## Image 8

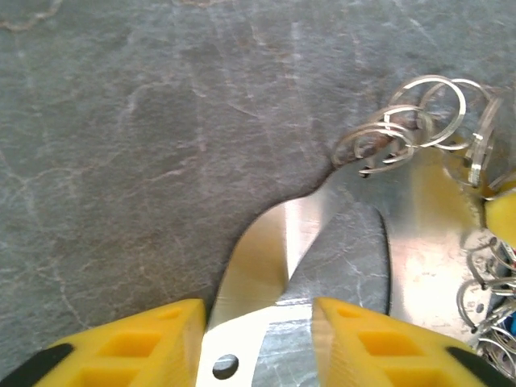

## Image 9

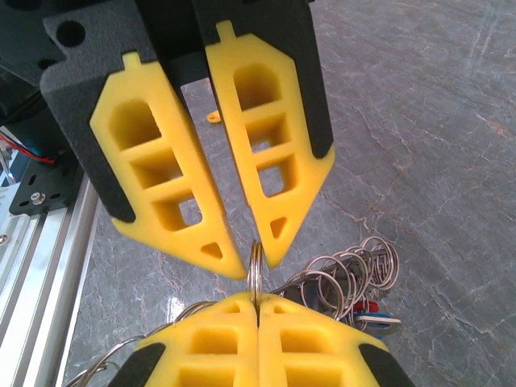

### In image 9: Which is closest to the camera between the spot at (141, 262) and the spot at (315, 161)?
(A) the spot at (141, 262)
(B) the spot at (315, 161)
(B)

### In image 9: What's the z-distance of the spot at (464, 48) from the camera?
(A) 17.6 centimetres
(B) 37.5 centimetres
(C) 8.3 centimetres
(B)

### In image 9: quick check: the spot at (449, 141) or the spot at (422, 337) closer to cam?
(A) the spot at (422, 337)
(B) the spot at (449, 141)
(A)

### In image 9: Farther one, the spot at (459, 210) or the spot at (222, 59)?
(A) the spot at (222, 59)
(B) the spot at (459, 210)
(B)

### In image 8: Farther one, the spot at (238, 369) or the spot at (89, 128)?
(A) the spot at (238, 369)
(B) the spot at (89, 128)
(A)

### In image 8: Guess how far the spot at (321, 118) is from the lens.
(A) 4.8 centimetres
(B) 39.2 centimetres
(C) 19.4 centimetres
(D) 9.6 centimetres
(D)

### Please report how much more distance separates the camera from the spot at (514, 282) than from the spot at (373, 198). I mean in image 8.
3.0 centimetres

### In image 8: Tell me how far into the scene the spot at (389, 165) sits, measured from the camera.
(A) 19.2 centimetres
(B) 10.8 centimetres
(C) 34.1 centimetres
(B)

